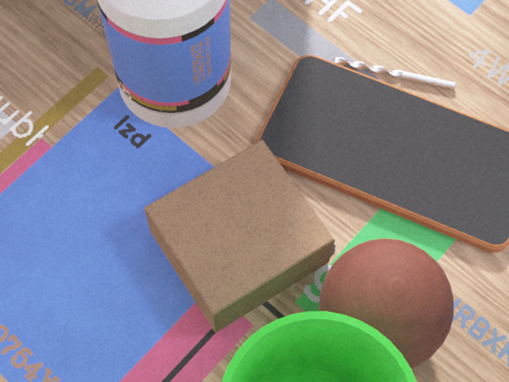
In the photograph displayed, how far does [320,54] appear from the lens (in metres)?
0.507

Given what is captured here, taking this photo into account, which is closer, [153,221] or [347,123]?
[153,221]

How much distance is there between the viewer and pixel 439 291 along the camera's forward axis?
39.6 centimetres

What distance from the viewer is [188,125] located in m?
0.487

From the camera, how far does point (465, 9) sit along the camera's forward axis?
52.1cm

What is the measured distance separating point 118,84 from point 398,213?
0.170 meters

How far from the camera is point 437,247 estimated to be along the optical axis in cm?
46.2

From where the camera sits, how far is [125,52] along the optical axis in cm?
42.7

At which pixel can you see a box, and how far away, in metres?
[239,235], 0.426 metres

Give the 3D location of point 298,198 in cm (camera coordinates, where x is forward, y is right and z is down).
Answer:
(43.4, 2.1, 0.4)

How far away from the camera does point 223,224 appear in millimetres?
428

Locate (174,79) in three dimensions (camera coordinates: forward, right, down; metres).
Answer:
(0.441, -0.039, -0.055)

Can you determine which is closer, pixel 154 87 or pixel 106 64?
pixel 154 87

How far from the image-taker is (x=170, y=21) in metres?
0.394

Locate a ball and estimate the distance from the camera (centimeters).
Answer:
(393, 295), 38.7 centimeters

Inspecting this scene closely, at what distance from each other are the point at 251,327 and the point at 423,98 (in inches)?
6.19

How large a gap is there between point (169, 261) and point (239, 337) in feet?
0.172

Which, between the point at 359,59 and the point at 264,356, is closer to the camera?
the point at 264,356

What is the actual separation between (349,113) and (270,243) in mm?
99
